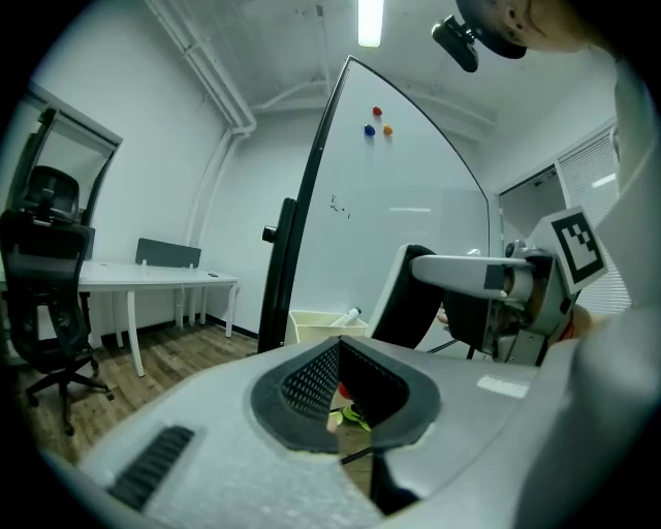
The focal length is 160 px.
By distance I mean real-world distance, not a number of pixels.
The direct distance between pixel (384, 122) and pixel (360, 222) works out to 30.7 centimetres.
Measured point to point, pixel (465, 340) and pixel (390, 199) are 29.8 centimetres apart.
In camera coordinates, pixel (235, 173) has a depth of 178.2 centimetres.
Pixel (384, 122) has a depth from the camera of 32.0 centimetres.
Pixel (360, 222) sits 28.9 centimetres from the camera.
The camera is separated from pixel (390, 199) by 32.5 centimetres.
